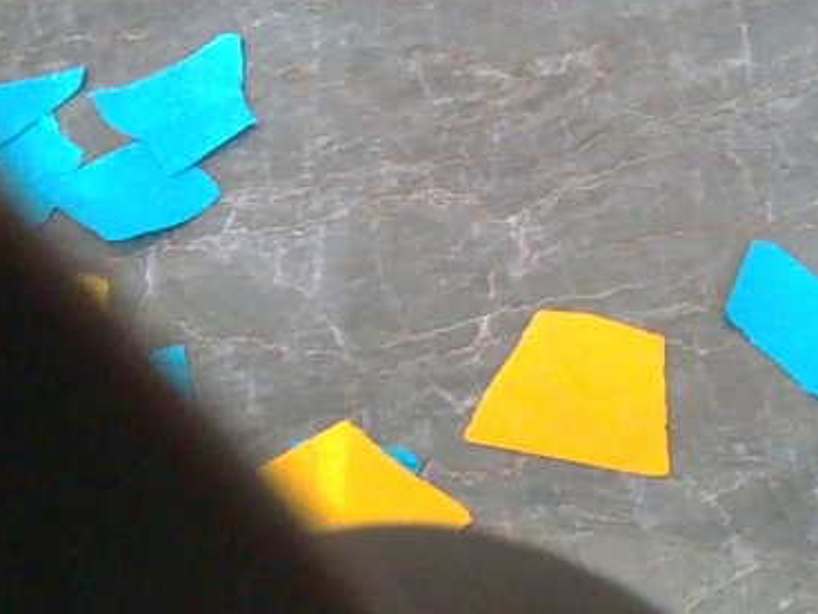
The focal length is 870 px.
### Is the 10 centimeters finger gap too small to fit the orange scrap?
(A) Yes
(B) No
(B)

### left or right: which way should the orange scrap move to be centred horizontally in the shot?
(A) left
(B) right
(A)

